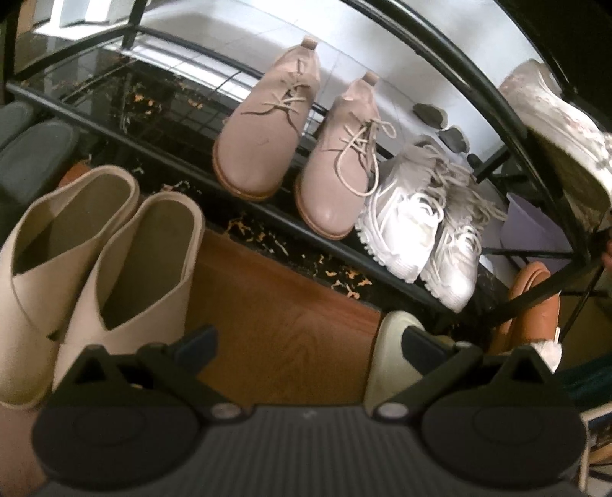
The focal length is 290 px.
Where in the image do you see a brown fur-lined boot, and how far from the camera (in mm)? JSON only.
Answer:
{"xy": [532, 306], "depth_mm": 295}

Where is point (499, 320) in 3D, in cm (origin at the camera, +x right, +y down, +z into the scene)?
(27.4, 8.7, 33.4)

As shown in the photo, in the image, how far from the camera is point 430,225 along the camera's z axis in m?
0.302

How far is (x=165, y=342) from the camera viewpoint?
163 millimetres

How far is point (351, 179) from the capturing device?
0.930 feet

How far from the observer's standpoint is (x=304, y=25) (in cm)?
111.0

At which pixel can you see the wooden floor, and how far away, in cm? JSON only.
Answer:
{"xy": [275, 314], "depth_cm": 26.8}

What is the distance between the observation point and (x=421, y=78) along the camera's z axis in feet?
4.040

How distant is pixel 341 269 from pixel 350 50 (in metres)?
1.423

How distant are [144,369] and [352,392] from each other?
237 millimetres

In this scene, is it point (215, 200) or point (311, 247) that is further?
point (311, 247)

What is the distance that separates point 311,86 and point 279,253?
187 mm

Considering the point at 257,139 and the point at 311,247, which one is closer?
the point at 257,139

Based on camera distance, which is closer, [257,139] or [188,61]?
[257,139]

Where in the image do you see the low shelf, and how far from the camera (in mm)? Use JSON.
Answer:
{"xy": [268, 218], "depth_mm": 262}

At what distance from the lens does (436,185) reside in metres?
0.323

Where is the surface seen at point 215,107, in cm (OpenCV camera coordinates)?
(-14.7, -24.0, 38.4)

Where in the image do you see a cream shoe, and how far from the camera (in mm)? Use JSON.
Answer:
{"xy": [386, 356], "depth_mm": 292}

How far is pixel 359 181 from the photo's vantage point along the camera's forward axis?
0.291 metres

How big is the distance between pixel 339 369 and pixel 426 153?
28.3 cm

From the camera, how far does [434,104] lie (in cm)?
132.7
